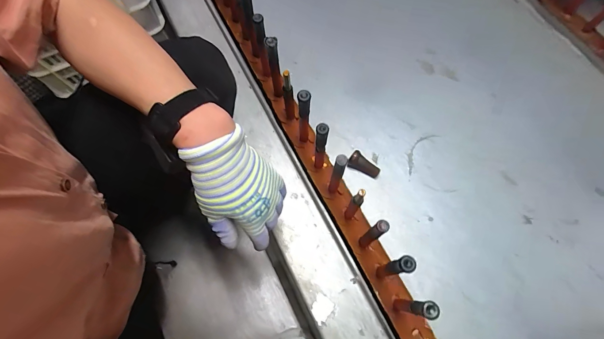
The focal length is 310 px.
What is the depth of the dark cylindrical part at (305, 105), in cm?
44.0
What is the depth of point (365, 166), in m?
0.537
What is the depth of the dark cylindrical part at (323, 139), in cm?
42.9
